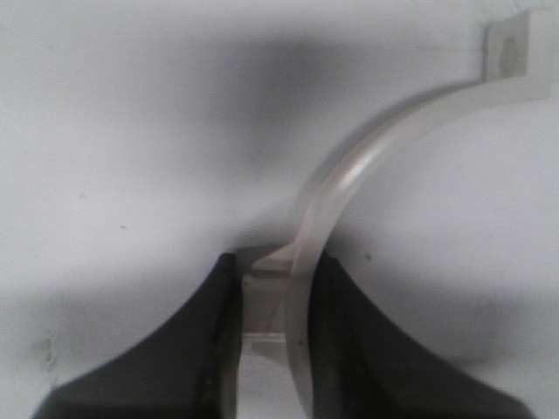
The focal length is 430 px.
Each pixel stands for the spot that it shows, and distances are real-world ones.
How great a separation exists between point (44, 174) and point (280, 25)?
7.3cm

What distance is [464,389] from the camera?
0.212ft

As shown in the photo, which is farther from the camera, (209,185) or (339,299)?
(209,185)

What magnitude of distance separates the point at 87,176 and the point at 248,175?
0.043m

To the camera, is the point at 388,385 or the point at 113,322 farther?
the point at 113,322

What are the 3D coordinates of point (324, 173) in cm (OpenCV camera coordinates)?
(1.2, -0.5, 12.0)

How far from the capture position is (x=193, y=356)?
7.1 centimetres

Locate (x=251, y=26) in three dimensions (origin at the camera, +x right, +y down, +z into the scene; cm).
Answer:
(-0.8, -4.2, 11.2)

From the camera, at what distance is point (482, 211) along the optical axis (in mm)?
127

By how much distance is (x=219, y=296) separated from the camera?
96 millimetres

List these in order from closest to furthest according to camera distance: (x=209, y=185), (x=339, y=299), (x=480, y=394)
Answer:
(x=480, y=394) < (x=339, y=299) < (x=209, y=185)

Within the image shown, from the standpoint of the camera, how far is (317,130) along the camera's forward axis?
0.386ft

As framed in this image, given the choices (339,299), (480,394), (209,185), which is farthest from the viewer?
(209,185)

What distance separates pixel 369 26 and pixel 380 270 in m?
0.068

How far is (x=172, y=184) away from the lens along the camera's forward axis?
0.117m

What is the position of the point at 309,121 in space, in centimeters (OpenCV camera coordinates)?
(0.8, -1.9, 11.7)

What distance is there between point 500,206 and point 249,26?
0.289 feet

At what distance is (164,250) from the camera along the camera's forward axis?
0.394 feet

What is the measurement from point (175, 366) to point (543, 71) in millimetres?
102

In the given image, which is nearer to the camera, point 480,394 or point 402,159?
point 480,394

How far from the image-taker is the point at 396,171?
0.400 ft

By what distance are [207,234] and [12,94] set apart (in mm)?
61

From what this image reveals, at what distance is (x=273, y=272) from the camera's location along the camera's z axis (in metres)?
0.118
